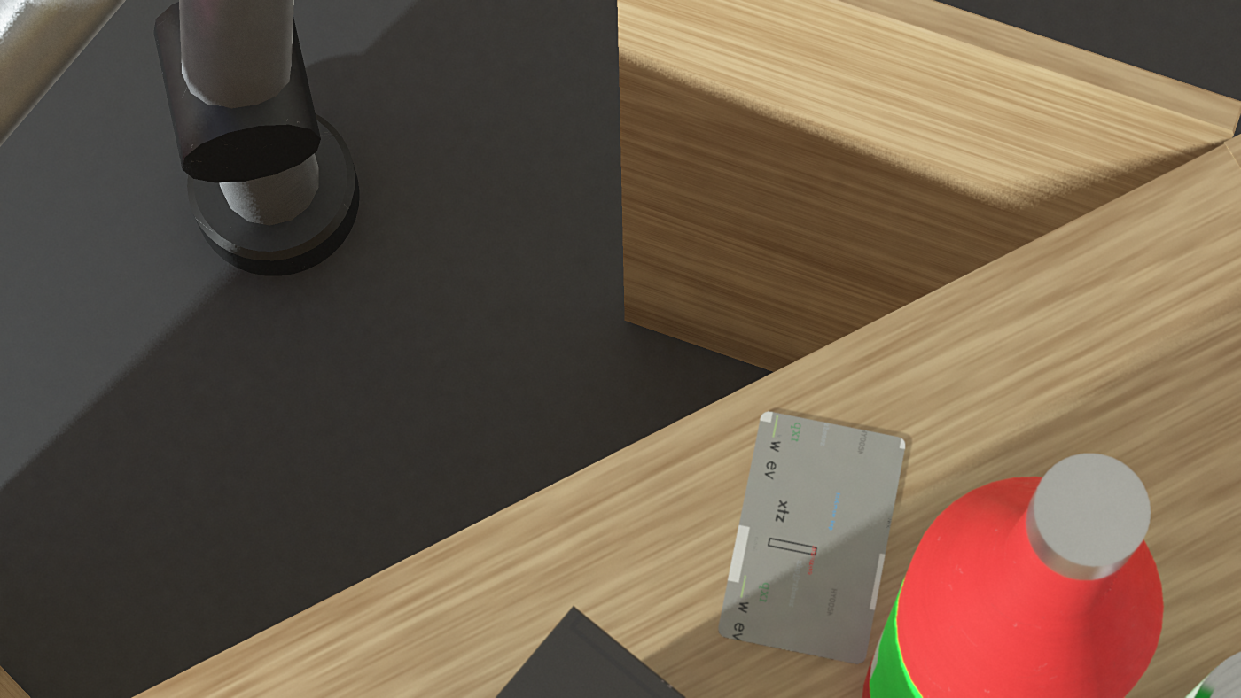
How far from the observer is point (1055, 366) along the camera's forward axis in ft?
3.527

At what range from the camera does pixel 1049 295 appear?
1083 mm

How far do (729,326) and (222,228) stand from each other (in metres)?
0.285

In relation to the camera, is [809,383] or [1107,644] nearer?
[1107,644]

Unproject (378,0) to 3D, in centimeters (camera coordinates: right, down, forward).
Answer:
(-13.9, -20.1, 167.5)

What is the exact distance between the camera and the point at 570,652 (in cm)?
88.6

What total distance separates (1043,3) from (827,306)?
30.5cm

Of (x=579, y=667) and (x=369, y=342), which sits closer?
(x=579, y=667)

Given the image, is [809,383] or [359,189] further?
[359,189]

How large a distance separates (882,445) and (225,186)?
596 mm

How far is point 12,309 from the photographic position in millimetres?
1622

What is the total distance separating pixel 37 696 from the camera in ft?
5.116

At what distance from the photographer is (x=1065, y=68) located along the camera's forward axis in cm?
110.9

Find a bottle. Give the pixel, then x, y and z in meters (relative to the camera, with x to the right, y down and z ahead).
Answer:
(1028,592), at (0.112, 0.066, 0.794)

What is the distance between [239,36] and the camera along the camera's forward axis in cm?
135.6

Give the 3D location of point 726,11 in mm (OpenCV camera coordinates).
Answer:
(42, -135, 1164)

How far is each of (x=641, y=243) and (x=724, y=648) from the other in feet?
1.514

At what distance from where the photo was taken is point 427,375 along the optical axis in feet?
5.280
